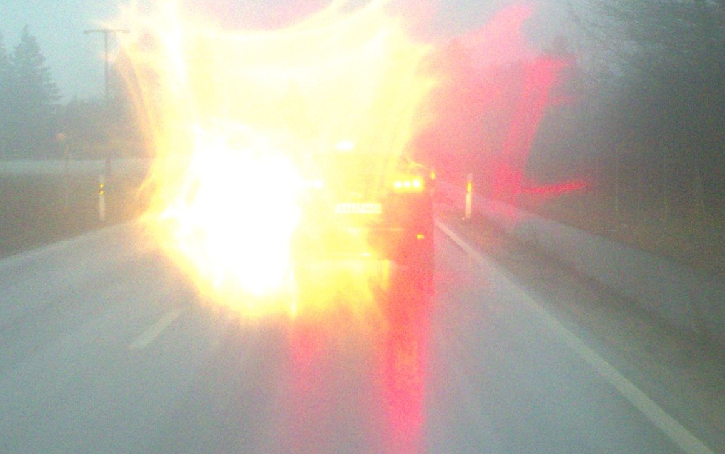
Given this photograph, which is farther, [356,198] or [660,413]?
[356,198]

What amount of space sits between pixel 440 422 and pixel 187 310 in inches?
194

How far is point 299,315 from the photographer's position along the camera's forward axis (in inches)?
922

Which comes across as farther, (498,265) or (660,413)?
(498,265)

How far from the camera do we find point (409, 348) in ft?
76.9

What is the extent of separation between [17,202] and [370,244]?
40277 mm

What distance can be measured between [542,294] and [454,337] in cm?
135

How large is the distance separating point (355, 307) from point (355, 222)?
948 mm

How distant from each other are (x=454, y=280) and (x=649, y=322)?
316cm

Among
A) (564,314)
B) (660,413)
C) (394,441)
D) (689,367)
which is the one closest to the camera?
(660,413)

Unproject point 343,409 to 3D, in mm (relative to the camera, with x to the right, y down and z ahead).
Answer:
(-214, 1973, 23413)

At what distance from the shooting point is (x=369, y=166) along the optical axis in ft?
77.0

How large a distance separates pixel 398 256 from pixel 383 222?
401mm

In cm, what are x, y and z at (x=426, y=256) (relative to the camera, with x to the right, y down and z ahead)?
(70, 32, 2343)

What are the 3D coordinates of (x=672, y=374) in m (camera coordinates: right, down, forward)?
(2.25, 1.06, 15.54)

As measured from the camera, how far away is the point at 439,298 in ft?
77.0

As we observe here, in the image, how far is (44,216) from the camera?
6262 centimetres

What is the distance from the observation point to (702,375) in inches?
611

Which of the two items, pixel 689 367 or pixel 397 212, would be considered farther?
pixel 397 212

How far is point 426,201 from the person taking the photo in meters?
23.5

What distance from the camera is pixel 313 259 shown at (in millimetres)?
23483

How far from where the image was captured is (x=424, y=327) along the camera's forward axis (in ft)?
77.0

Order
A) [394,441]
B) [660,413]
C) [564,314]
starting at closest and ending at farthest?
[660,413]
[564,314]
[394,441]
